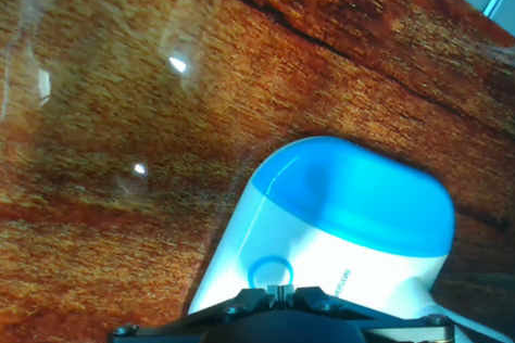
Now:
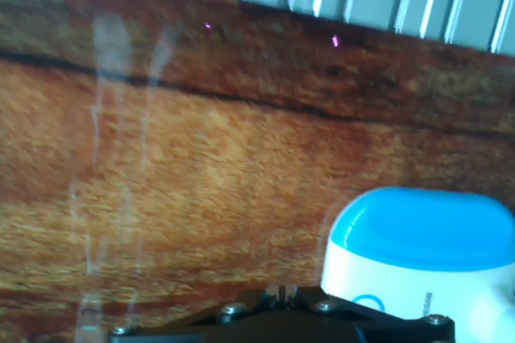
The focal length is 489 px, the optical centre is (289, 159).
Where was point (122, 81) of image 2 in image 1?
out of view
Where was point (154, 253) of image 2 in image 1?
[5, 140]
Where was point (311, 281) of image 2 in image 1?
[211, 229]
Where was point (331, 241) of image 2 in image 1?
[251, 184]
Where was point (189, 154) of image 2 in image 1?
[92, 14]
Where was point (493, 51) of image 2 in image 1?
[486, 16]
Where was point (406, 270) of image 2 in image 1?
[331, 239]
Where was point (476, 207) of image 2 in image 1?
[421, 186]
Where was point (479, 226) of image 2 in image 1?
[419, 208]
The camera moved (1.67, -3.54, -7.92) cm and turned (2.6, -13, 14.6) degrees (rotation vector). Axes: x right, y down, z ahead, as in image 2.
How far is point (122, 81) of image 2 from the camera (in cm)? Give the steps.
Same point in image 1: out of view, so can't triangulate
Estimated depth ~ 30.9 cm
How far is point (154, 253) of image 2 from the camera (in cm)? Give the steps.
Same point in image 1: (5, 140)
Lens distortion: small
With the camera's turn undone = (5, 140) rotated by (-2.6, 13, -14.6) degrees = (143, 215)
Disparity in y = 215 - 253 = -38 px
Pixels from centre = 215 - 159 = 56 px
Depth = (focal length * move down - pixels from centre * move ahead) / disparity = (489 * (-3.54) - 56 * (-7.92)) / (-38) = (-1731.06 - (-443.52)) / (-38) = -1287.54 / (-38) = 33.9 cm
